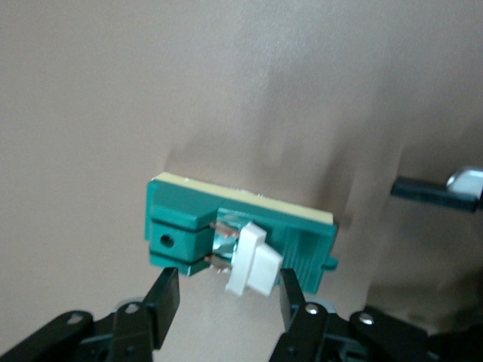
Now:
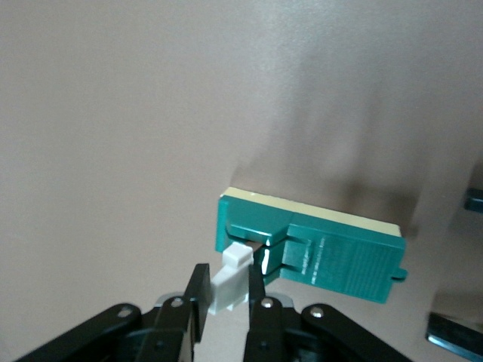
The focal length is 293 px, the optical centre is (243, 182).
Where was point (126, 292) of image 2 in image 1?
[55, 291]
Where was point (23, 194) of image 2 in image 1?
out of view
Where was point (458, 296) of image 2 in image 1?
[389, 286]
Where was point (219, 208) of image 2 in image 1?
[148, 192]
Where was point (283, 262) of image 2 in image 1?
[213, 249]
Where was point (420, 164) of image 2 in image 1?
[352, 149]
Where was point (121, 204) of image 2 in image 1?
[50, 191]
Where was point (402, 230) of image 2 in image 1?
[336, 218]
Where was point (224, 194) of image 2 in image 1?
[155, 178]
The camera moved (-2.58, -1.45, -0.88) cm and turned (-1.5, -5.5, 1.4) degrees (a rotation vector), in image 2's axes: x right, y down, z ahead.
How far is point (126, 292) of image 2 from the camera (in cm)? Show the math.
Same point in image 1: (55, 291)
Lens distortion: small
With the camera's turn undone = (55, 291) rotated by (1.5, 5.5, -1.4) degrees = (96, 281)
Shift in x = 96 - 126 = -30 px
Pixels from centre = 96 - 243 = -147 px
Depth = (focal length × move right - pixels from centre × move ahead) / shift = (293 × (-2.58) - (-147) × (-0.88)) / (-30) = (-755.94 - 129.36) / (-30) = -885.3 / (-30) = 29.5 cm
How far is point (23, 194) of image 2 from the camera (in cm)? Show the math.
Same point in image 1: out of view, so can't triangulate
Depth by eye ≈ 30.1 cm
